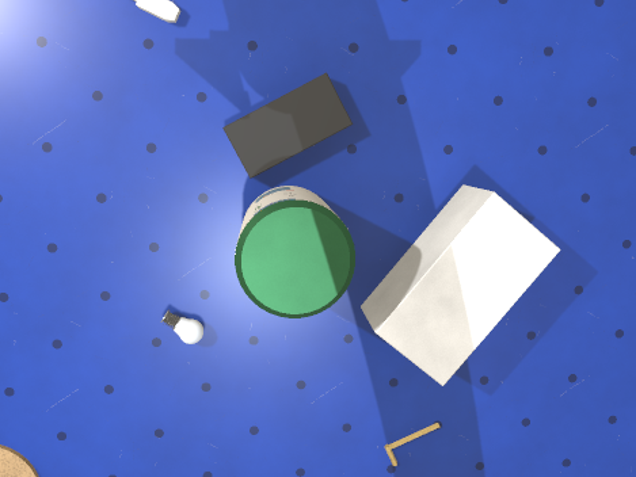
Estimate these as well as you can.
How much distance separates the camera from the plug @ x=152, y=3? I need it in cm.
Around 38.8 cm.

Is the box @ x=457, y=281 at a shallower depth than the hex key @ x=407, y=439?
Yes

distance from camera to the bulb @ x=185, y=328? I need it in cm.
It's 42.8 cm away.

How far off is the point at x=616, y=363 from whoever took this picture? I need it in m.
About 0.487 m.

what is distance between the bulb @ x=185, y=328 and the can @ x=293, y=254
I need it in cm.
Straight line: 14.5 cm.

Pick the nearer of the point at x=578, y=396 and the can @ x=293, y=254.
The can @ x=293, y=254 is closest.

